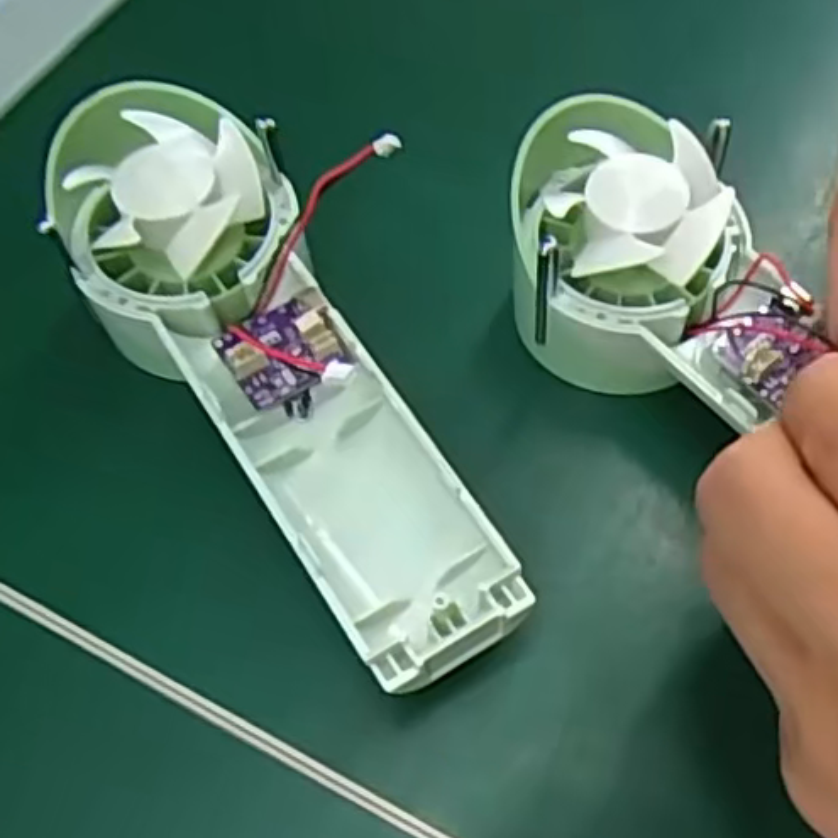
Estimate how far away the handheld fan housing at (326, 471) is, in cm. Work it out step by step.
Edges: (101, 87), (474, 658)
Actual size ≈ 17.6 cm
Size in the image = √((474 − 101)² + (658 − 87)²) = 682 px
Focal length ≈ 990 px
Distance from the camera = focal length × actual size ÷ size in the image = 990 × 17.6 ÷ 682 = 25.5 cm
